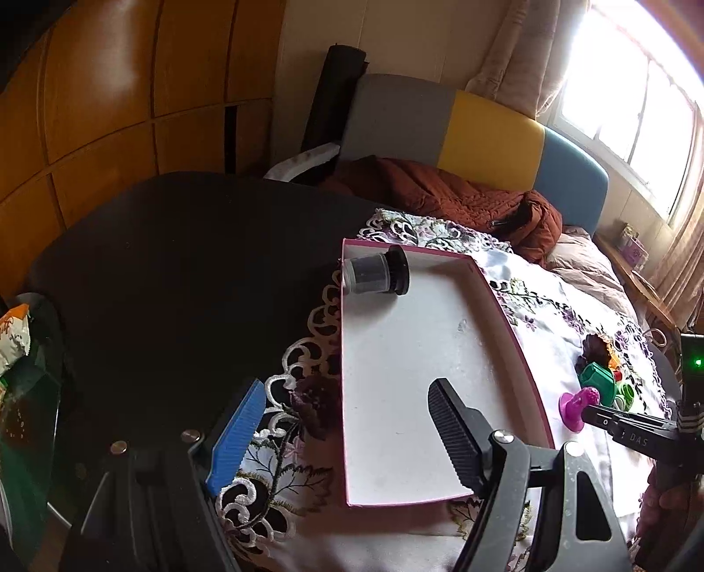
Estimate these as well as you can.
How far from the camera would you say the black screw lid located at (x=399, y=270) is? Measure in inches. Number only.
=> 11.0
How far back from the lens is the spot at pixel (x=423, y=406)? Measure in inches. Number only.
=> 8.6
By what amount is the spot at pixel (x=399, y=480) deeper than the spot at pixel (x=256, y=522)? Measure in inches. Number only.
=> 1.3
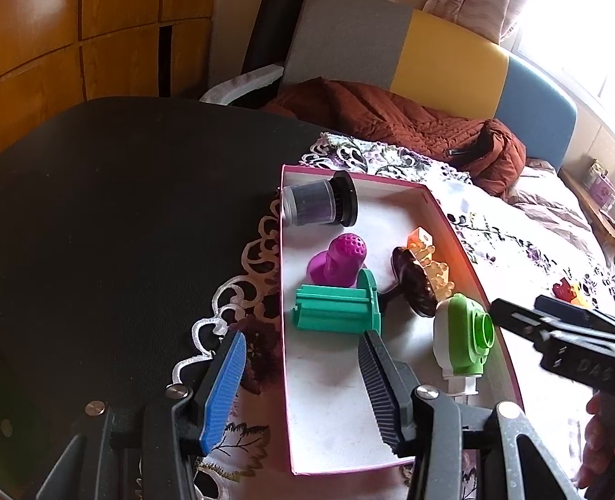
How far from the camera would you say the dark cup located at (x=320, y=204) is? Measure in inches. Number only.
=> 10.4
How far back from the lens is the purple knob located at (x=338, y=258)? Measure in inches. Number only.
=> 8.9
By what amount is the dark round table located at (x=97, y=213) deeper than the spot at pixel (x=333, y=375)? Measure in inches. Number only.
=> 2.8
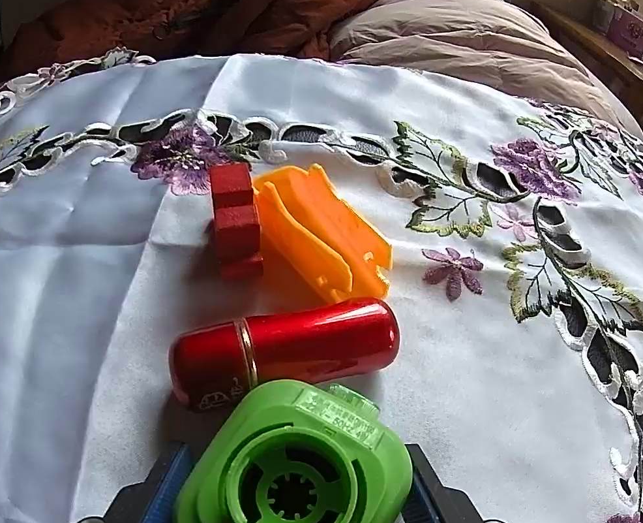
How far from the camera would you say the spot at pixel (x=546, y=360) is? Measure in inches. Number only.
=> 5.6
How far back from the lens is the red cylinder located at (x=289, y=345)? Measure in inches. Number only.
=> 4.4
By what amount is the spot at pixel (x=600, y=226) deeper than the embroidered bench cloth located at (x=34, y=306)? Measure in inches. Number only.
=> 2.8
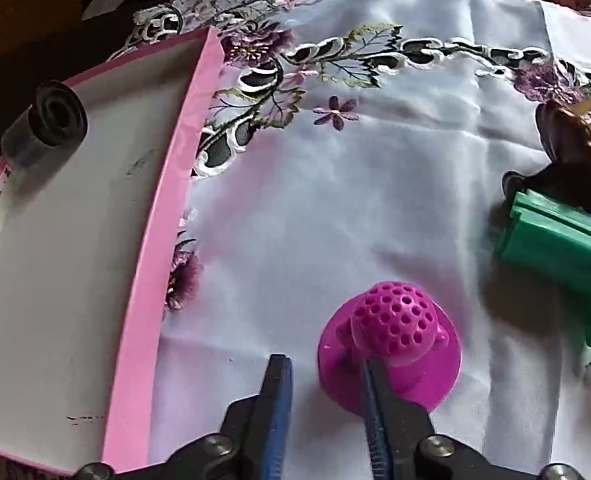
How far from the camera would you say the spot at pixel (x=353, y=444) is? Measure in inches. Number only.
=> 5.4
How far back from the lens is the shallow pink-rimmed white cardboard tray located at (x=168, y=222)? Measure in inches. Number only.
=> 7.4
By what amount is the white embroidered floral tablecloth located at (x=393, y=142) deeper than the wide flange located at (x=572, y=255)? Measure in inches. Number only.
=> 3.1
